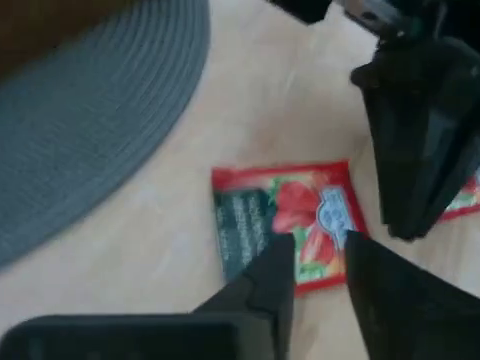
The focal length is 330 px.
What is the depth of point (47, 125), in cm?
15.0
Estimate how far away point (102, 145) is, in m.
0.152
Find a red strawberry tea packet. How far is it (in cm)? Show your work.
Pixel: (296, 200)
Edges: (218, 233), (365, 225)
Span in the image = √((365 − 218)² + (233 − 225)²) = 147 px
Actual span ≈ 7.3 cm
Depth = focal length × actual span / span in the image = 330 × 7.3 / 147 = 16.4 cm
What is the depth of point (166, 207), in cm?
14.8
